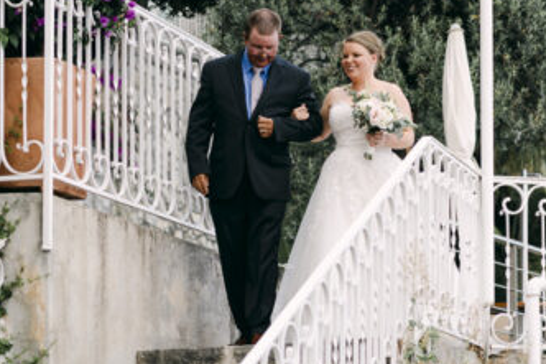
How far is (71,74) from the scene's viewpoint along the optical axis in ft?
28.7

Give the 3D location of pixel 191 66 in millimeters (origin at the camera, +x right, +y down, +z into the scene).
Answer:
(-506, -715, 10163)

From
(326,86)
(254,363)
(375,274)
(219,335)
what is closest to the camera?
(254,363)

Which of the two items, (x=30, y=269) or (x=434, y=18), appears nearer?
(x=30, y=269)

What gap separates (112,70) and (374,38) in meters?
1.53

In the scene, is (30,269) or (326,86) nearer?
(30,269)

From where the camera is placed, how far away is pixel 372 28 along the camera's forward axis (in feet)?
53.2

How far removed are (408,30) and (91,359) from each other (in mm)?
8298

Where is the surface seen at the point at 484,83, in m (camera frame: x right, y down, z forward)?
(1.23, -0.57, 9.57)

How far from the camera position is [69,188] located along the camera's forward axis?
864cm

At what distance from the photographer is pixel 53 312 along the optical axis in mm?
8328

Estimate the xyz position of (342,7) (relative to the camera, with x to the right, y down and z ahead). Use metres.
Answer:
(0.69, -1.72, 16.14)

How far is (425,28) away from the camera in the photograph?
1585cm

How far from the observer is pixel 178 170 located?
982 cm

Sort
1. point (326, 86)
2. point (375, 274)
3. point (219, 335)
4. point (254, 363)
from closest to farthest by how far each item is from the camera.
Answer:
point (254, 363) → point (375, 274) → point (219, 335) → point (326, 86)

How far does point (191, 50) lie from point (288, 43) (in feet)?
19.6

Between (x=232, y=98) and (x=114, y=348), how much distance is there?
1514 millimetres

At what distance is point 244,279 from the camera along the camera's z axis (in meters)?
8.85

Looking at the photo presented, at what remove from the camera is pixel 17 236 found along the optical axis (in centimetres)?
839

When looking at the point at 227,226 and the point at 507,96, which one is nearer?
the point at 227,226

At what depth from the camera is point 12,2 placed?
29.6ft

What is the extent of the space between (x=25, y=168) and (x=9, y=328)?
0.85 metres

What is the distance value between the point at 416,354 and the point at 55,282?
1.87 metres
